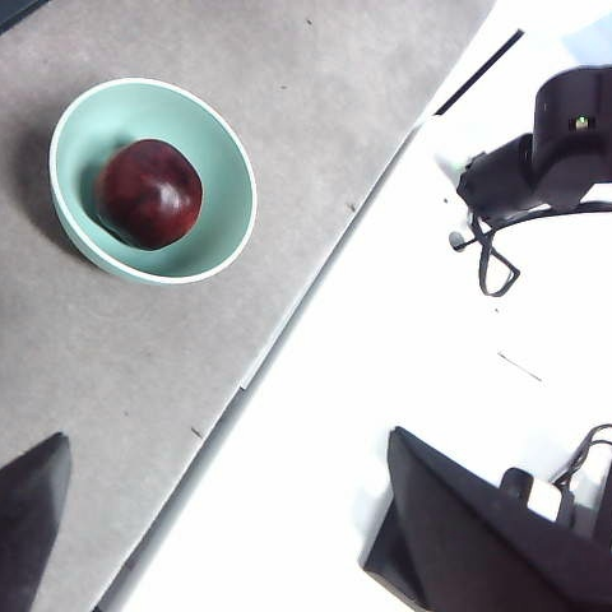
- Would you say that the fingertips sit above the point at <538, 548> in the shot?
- yes
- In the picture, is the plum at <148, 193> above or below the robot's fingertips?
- above
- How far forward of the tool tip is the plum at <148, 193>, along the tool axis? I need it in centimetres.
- 21.2cm
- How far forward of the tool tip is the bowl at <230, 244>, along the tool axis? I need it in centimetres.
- 23.0cm
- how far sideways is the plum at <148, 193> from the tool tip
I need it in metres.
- 0.046m left
